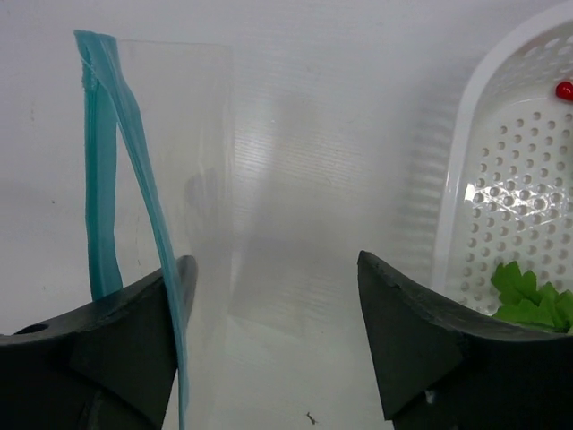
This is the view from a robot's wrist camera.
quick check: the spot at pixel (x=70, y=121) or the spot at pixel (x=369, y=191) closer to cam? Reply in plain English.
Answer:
The nearer one is the spot at pixel (x=369, y=191).
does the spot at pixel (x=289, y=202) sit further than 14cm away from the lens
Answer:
yes
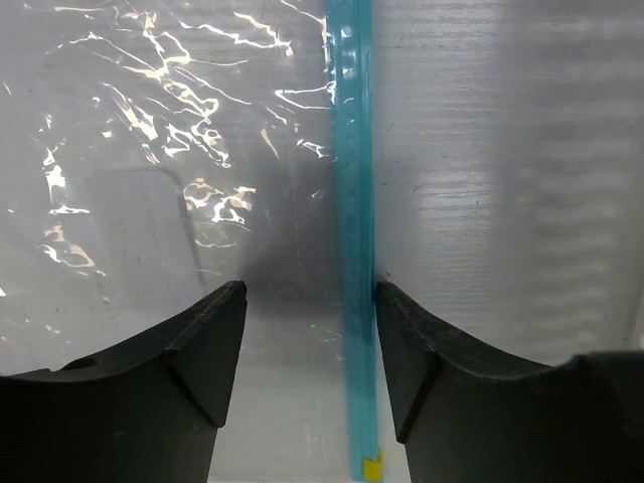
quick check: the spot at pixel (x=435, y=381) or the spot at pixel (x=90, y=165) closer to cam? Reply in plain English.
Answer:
The nearer one is the spot at pixel (x=435, y=381).
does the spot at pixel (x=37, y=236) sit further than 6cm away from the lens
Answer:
yes
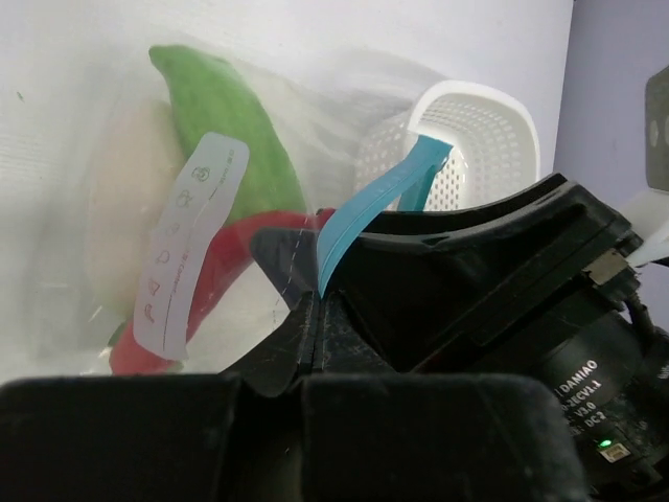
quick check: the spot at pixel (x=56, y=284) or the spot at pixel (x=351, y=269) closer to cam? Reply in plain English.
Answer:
The nearer one is the spot at pixel (x=351, y=269).
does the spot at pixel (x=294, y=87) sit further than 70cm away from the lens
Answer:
no
